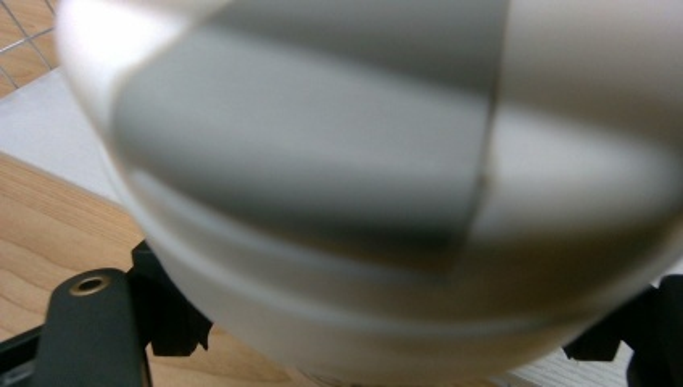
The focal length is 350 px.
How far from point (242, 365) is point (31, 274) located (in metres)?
0.115

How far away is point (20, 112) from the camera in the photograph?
22.2cm

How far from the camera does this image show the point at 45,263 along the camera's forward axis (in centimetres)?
16.8

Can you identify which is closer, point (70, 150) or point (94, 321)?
point (94, 321)

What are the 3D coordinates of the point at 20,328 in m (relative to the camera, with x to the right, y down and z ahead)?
(-0.135, 0.057, 0.147)

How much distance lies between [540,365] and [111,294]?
124 mm

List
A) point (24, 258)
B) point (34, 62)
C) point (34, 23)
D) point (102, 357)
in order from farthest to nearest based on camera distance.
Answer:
1. point (34, 23)
2. point (34, 62)
3. point (24, 258)
4. point (102, 357)

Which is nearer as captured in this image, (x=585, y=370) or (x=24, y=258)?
(x=585, y=370)

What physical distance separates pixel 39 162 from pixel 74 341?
19.3 cm

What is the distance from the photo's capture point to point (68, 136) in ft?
0.674

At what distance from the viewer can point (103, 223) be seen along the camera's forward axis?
18.3 cm

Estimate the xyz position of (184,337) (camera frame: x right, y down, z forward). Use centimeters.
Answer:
(-3.3, 3.1, 7.4)

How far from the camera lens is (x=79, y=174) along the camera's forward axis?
0.608 feet

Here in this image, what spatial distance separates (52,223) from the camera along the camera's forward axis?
184mm

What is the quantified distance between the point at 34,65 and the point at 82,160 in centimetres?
16.8

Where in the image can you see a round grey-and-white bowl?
(363, 179)

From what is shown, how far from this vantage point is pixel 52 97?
0.759ft

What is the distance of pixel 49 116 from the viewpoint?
0.218 meters
